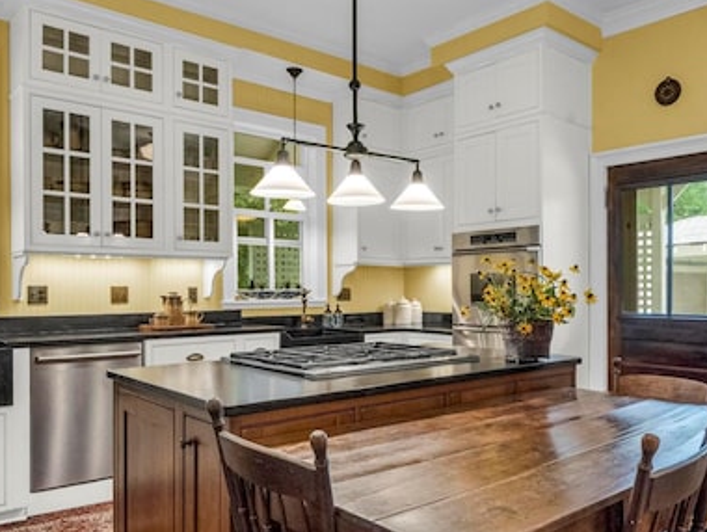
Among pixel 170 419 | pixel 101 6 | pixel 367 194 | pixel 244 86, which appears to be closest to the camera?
pixel 170 419

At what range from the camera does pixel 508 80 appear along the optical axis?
13.9 feet

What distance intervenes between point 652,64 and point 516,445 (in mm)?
3296

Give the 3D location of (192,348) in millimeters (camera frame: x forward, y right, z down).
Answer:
(3996, -979, 514)

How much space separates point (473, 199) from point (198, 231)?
188cm

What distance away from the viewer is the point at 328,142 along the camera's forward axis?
17.6 feet

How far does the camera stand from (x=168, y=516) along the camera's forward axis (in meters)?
2.06

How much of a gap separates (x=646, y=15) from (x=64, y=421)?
4.23 metres

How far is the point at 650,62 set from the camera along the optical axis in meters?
4.07

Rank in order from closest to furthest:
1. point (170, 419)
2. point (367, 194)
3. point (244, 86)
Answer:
point (170, 419) → point (367, 194) → point (244, 86)

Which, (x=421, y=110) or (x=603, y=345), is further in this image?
(x=421, y=110)

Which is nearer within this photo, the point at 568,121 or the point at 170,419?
the point at 170,419

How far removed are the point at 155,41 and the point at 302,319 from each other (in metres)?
2.21

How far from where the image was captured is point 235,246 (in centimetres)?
491

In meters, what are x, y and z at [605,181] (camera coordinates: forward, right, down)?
(4.29, 1.71, -0.57)

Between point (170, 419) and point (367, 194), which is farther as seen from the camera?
point (367, 194)

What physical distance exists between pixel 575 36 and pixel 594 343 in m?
2.00

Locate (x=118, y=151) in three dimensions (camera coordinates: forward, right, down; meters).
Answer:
(4.00, -1.40, -0.68)

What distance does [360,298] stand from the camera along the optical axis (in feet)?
18.3

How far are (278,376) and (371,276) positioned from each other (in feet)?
11.2

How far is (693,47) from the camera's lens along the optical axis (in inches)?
152

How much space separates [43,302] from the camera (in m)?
4.03

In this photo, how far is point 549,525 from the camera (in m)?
1.15
